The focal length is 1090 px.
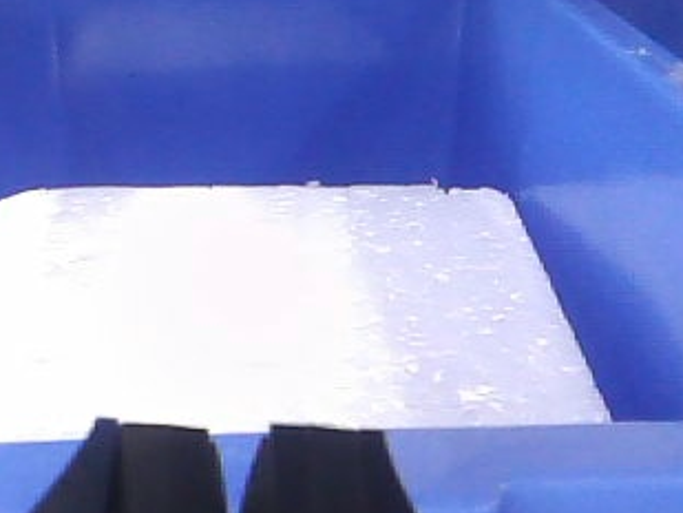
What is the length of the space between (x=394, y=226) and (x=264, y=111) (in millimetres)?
168

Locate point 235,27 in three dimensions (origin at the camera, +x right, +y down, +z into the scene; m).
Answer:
(-0.058, -0.125, 0.595)

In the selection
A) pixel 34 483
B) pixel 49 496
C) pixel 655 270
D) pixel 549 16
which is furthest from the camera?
pixel 549 16

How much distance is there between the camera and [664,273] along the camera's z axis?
1.152 ft

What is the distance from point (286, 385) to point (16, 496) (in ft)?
0.655

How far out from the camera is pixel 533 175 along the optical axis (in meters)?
0.490

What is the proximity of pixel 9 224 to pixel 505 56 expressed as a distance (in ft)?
0.810

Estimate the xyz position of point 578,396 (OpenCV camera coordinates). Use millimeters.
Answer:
(76, 46, 367)

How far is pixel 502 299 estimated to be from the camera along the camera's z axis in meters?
0.421

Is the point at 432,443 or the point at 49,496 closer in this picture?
the point at 49,496

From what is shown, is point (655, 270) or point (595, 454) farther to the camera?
point (655, 270)

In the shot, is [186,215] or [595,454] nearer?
[595,454]

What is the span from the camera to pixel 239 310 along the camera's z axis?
0.406 metres

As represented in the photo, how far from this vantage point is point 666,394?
0.351 m

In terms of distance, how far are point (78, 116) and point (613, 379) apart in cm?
36.2

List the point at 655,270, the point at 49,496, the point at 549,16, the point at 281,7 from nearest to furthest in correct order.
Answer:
the point at 49,496
the point at 655,270
the point at 549,16
the point at 281,7

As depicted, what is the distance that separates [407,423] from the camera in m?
0.348

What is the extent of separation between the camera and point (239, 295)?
0.417 metres

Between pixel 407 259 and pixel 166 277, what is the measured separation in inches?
3.84

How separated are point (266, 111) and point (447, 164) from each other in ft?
0.357

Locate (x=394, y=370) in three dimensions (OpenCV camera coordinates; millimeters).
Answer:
(18, 39, 374)

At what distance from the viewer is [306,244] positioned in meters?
0.460

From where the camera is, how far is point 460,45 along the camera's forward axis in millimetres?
613
